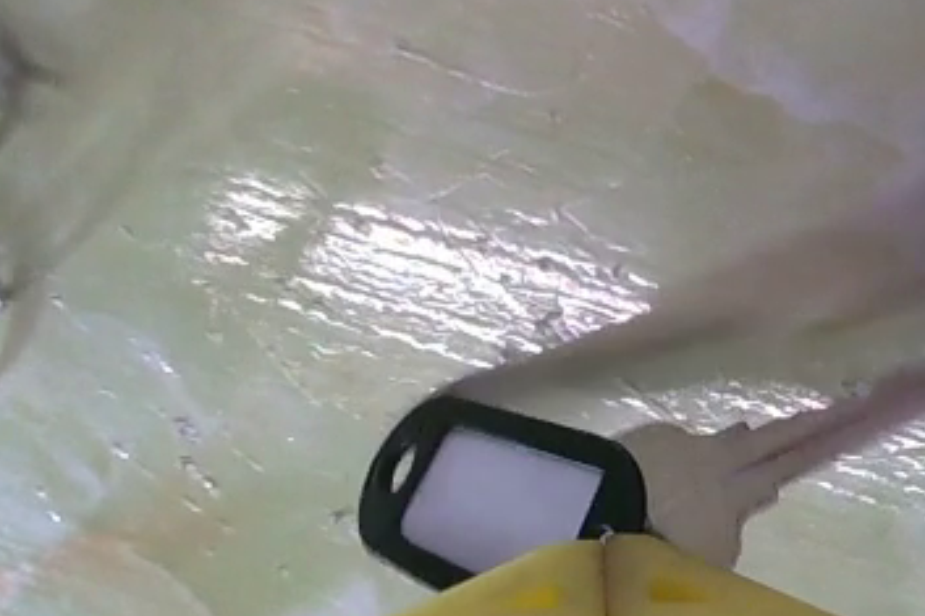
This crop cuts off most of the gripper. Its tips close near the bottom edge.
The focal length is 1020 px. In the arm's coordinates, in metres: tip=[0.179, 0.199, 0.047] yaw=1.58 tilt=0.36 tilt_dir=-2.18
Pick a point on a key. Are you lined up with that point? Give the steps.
Key: pixel (711, 483)
Where the gripper would land: (688, 417)
Error right in the image ≈ 0.003 m
Error up in the image ≈ -0.009 m
Image right, in the arm's axes = (cos(yaw), sin(yaw)) = (cos(1.58), sin(1.58)) = (-0.009, 1.000)
Image up, in the arm's axes = (-sin(yaw), cos(yaw)) = (-1.000, -0.009)
Move = error right × image right + error up × image up = 0.003 × (-0.009, 1.000) + (-0.009) × (-1.000, -0.009) = (0.009, 0.003) m
Target = tip + move = (0.179, 0.199) + (0.009, 0.003) = (0.188, 0.202) m
Distance to move = √(0.009² + 0.003²) = 0.009 m
Lined up (within 0.02 m)? 0.009 < 0.02, so yes
